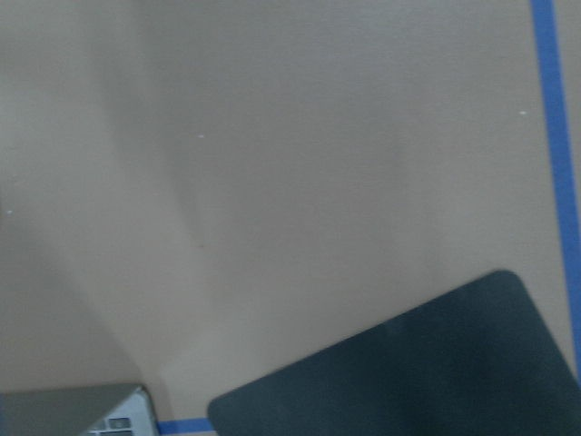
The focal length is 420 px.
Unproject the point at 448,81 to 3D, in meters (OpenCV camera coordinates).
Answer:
(0.082, -0.070, 0.218)

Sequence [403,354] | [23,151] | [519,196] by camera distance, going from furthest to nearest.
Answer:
[23,151], [403,354], [519,196]

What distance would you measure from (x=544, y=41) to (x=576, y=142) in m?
0.05

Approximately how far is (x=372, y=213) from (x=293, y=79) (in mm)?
87

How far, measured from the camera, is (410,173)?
9.01 inches

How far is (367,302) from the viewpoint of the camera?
0.801 ft

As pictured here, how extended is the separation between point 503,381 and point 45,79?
0.33m

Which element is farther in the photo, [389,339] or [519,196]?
[389,339]

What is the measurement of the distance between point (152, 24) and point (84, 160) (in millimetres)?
94

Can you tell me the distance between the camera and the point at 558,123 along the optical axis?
0.692 feet

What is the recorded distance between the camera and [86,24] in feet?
0.83

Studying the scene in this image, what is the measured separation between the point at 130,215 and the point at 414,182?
0.572 feet

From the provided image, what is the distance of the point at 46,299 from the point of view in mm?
287

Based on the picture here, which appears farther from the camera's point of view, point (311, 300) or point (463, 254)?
point (311, 300)

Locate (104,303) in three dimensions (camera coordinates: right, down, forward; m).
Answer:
(-0.124, 0.058, 0.279)

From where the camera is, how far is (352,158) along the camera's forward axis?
0.766ft

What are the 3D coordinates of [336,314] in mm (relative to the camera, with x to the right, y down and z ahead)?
(27, 58, 249)

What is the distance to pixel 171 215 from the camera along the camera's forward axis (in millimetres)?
260

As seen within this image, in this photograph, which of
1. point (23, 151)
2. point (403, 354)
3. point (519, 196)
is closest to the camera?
point (519, 196)

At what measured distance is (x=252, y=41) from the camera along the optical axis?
23.4 cm

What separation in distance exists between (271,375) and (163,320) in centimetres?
7.8

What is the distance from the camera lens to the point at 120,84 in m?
0.25

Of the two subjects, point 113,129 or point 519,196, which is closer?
point 519,196
